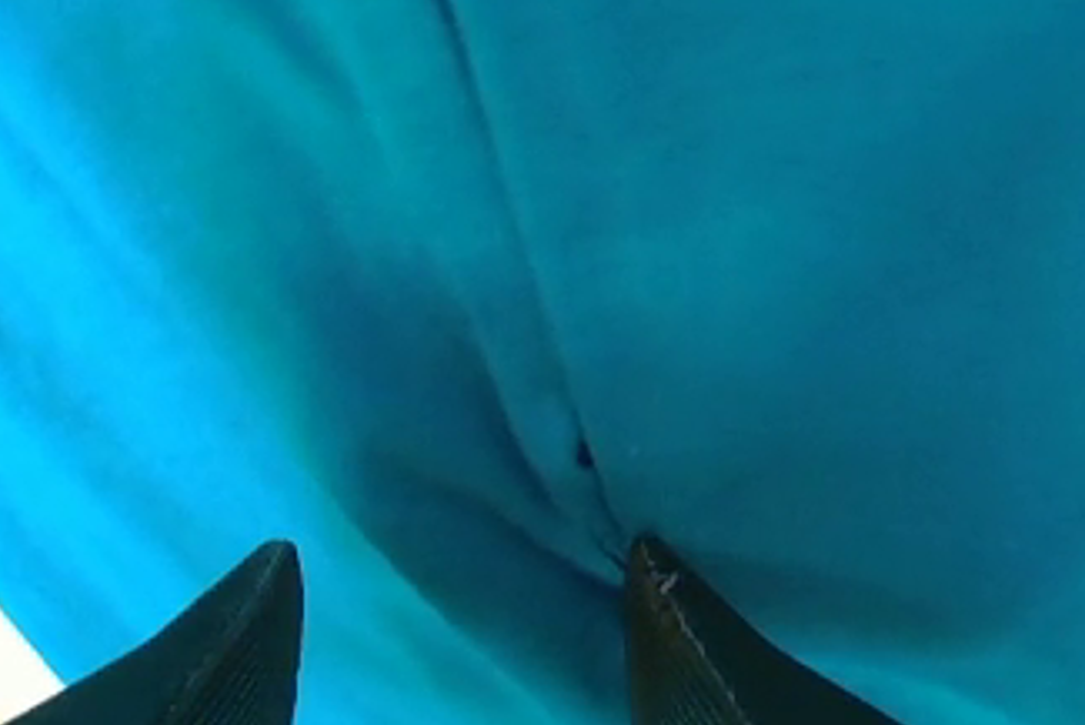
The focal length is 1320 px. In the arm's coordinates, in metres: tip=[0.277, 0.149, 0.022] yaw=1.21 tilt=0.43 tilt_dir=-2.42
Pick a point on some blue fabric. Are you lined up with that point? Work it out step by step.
Blue fabric: pixel (876, 68)
Where the gripper would land: (481, 530)
Error right in the picture ≈ 0.033 m
Error up in the picture ≈ 0.063 m
Picture right, in the arm's axes = (cos(yaw), sin(yaw)) = (cos(1.21), sin(1.21)) = (0.353, 0.936)
Picture up, in the arm's axes = (-sin(yaw), cos(yaw)) = (-0.936, 0.353)
Move = error right * picture right + error up * picture up = 0.033 * (0.353, 0.936) + 0.063 * (-0.936, 0.353) = (-0.047, 0.053) m
Target = tip + move = (0.277, 0.149) + (-0.047, 0.053) = (0.230, 0.202) m
Length of the move = sqrt((-0.047)^2 + 0.053^2) = 0.071 m
Lined up (within 0.02 m)? 0.071 >= 0.02, so no
